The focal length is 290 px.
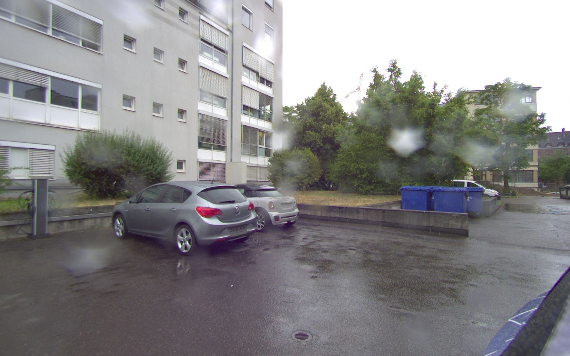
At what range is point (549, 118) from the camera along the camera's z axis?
37.0m

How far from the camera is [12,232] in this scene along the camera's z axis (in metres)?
7.35

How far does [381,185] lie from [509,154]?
2905 cm

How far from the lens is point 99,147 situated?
10276 millimetres

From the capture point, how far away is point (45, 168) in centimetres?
1251

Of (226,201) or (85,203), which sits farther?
(85,203)

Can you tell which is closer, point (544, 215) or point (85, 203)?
point (85, 203)

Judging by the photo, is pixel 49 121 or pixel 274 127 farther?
pixel 274 127

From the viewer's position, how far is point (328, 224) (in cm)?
952

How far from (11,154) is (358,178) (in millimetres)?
17103

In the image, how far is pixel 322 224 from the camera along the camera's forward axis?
9.66m

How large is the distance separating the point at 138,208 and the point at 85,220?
295 centimetres

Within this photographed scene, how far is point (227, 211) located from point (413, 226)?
215 inches

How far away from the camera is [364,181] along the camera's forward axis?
1797 cm

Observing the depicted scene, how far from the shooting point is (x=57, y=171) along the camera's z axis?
12.8 metres

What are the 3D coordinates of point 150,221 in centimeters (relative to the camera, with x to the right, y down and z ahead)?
(-295, 102, 665)

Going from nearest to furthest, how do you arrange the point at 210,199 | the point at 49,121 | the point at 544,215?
the point at 210,199, the point at 49,121, the point at 544,215

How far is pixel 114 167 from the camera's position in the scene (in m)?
10.6

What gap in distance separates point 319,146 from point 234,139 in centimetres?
1429

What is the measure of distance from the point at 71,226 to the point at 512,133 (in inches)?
1717

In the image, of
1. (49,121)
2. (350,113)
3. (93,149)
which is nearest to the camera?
(93,149)

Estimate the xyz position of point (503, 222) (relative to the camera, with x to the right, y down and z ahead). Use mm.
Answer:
(8626, 1772, 11464)

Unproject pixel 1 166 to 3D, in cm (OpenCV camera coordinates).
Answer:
(-1076, -28, 1133)
